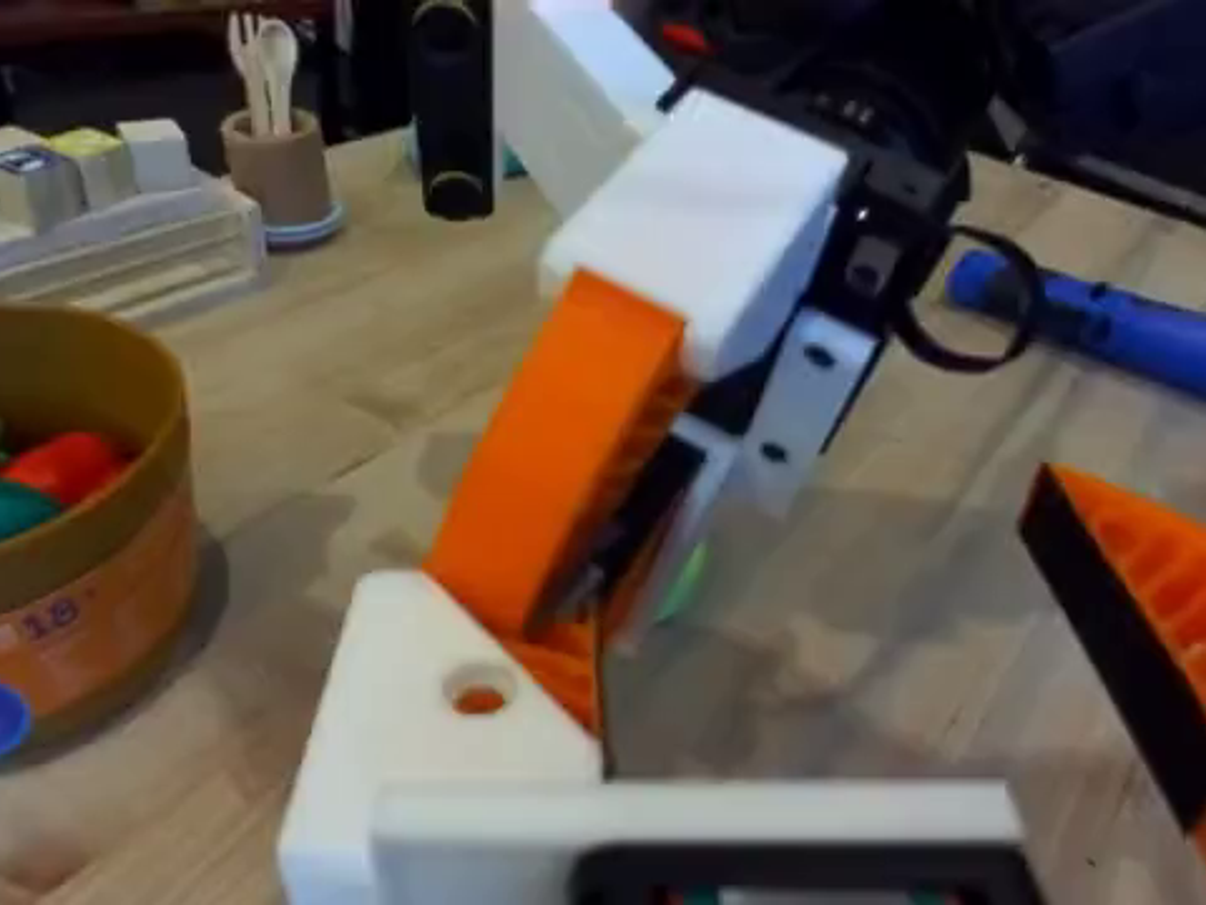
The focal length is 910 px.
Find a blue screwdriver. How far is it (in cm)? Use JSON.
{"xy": [1192, 350], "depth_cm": 55.1}
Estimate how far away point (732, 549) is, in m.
0.41
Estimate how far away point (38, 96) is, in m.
2.48
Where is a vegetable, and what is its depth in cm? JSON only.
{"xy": [69, 466], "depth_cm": 31.8}
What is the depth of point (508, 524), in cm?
12.9
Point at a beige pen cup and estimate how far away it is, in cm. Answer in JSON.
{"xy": [277, 162], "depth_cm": 55.4}
